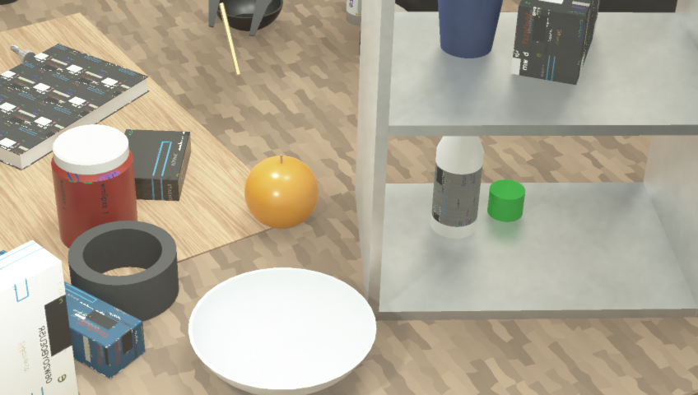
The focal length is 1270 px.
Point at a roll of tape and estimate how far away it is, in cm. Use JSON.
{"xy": [127, 252], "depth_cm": 127.8}
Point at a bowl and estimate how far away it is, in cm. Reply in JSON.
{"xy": [282, 331], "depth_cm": 121.0}
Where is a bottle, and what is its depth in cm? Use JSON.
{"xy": [457, 186], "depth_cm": 129.2}
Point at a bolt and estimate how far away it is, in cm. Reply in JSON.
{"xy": [22, 53], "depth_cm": 162.1}
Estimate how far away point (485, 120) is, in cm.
112.0
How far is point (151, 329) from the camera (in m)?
1.213
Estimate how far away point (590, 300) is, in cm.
125.0
